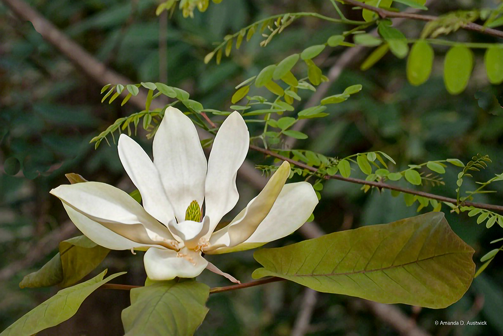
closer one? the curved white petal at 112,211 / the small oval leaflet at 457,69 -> The small oval leaflet
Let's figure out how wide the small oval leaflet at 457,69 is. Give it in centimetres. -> Around 1.6 cm
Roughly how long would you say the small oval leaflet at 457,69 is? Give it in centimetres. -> Around 2.8 cm
